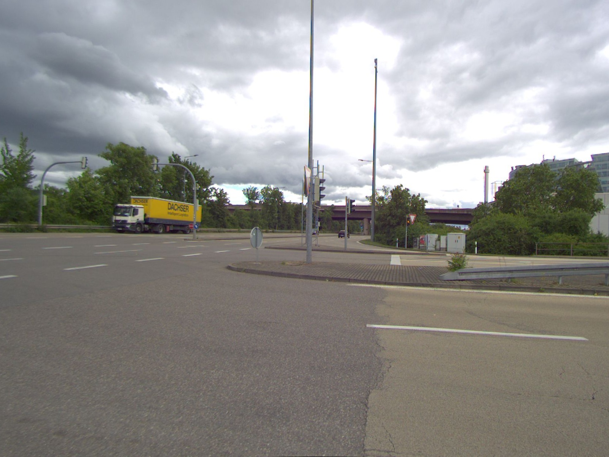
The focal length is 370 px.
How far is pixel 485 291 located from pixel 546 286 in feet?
7.29

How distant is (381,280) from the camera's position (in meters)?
9.99

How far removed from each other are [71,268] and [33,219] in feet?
95.1

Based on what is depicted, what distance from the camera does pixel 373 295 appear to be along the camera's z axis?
25.4 feet

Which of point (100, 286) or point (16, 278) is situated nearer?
point (100, 286)

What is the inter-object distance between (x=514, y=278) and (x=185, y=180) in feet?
183

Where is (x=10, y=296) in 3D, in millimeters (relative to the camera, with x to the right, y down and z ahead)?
(-5091, 1142, 6690)

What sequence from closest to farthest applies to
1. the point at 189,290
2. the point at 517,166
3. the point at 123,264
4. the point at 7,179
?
the point at 189,290 < the point at 123,264 < the point at 7,179 < the point at 517,166

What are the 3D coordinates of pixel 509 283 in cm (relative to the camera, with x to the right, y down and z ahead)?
(542, 141, 972)

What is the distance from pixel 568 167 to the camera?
58287 mm

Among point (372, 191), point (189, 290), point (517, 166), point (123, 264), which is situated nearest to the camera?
point (189, 290)

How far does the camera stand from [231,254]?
16.5m

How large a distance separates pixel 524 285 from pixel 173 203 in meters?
44.7

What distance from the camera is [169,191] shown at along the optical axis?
183 ft

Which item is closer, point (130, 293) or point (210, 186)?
point (130, 293)

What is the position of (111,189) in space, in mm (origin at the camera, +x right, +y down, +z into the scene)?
(-22000, -4238, 43697)

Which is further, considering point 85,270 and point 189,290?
point 85,270

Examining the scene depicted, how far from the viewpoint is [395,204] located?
44.1 m

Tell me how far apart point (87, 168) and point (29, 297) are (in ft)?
134

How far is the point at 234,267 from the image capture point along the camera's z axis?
38.6 feet

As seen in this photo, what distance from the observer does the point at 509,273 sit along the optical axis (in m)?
10.3

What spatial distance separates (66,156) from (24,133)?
4.70m

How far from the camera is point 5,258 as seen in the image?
11.8 metres
